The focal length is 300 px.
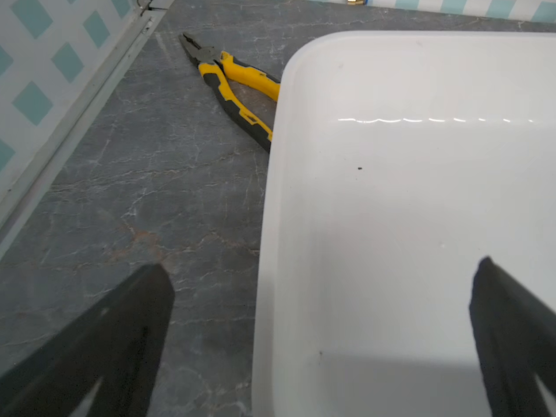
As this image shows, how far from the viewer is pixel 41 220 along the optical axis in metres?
0.274

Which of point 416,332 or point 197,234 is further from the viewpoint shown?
point 197,234

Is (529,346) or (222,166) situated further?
(222,166)

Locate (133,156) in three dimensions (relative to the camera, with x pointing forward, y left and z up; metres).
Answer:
(0.307, 0.137, 0.049)

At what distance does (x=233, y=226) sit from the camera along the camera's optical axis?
23.4 cm

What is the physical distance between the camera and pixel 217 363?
187 millimetres

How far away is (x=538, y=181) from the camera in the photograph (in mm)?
195

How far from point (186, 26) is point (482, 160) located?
0.419 metres

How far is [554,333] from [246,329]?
0.162m

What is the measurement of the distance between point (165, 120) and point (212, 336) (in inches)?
9.09

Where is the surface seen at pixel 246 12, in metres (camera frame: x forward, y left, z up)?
(0.404, 0.042, 0.255)

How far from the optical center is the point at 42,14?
1.024 ft

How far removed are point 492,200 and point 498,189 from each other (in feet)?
0.033

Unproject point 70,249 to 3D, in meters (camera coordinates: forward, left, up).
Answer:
(0.246, 0.152, -0.027)

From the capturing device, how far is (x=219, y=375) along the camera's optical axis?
18.3 cm

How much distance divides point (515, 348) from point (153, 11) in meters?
0.516

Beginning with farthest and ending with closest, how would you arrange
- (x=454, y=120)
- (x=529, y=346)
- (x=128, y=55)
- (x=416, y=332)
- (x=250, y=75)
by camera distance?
(x=128, y=55) > (x=250, y=75) > (x=454, y=120) > (x=416, y=332) > (x=529, y=346)

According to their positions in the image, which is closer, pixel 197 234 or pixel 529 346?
pixel 529 346

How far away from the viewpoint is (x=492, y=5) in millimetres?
321

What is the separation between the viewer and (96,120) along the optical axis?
1.170ft

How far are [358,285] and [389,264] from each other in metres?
0.024

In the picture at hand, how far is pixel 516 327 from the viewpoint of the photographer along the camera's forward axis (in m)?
0.070

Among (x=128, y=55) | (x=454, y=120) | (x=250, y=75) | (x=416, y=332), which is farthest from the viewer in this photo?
(x=128, y=55)
